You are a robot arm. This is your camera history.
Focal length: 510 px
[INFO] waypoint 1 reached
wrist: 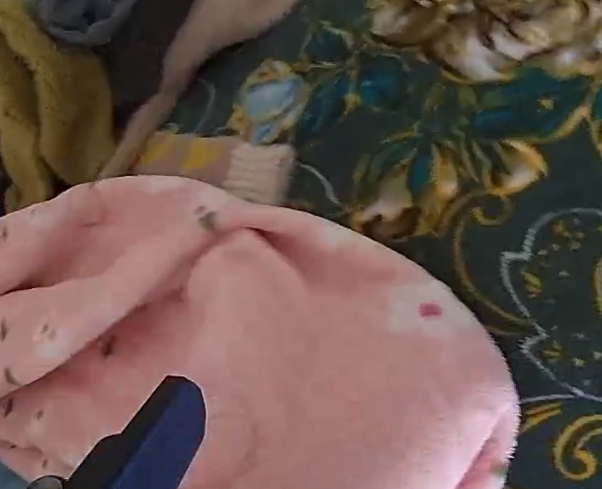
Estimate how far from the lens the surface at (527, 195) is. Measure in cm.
22.4
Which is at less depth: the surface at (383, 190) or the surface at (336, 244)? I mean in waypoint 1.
surface at (336, 244)
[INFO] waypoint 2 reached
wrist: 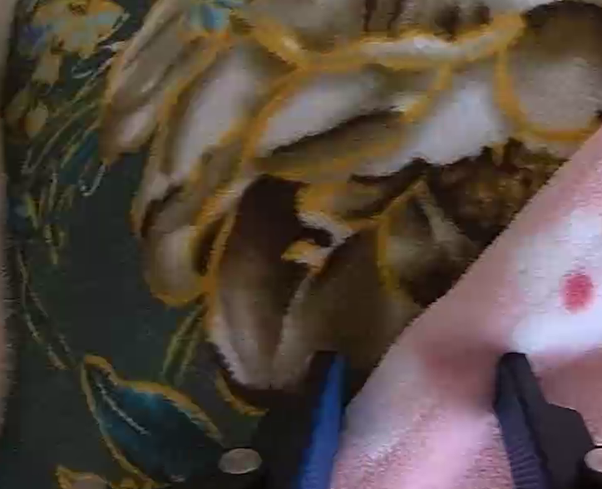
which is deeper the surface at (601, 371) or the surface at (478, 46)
surface at (478, 46)
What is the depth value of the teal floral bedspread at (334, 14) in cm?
13.8
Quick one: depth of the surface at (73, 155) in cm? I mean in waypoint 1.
41.9
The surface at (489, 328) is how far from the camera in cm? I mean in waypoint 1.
21.1
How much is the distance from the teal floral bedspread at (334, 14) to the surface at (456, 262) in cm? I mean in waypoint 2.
7.9
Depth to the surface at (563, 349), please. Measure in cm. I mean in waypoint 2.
9.9
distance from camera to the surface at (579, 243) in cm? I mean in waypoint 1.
20.1
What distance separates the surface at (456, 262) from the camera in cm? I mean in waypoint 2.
12.1
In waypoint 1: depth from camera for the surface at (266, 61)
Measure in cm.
39.4
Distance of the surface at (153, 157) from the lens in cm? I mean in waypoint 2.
15.6
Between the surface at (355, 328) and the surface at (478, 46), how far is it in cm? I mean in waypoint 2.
8.2
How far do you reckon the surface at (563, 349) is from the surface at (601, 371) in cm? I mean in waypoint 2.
1.1
